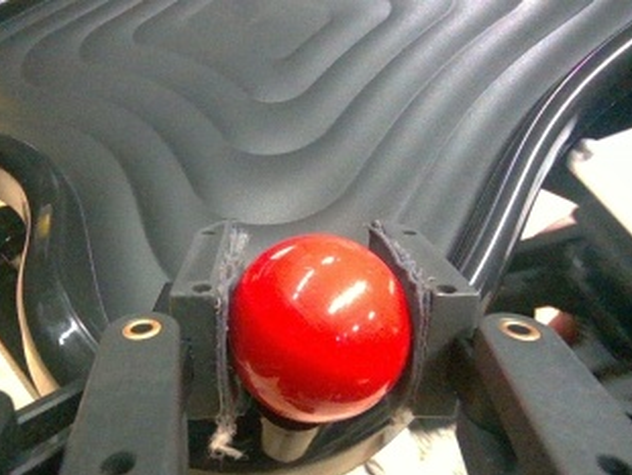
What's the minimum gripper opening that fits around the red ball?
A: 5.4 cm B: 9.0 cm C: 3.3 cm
C
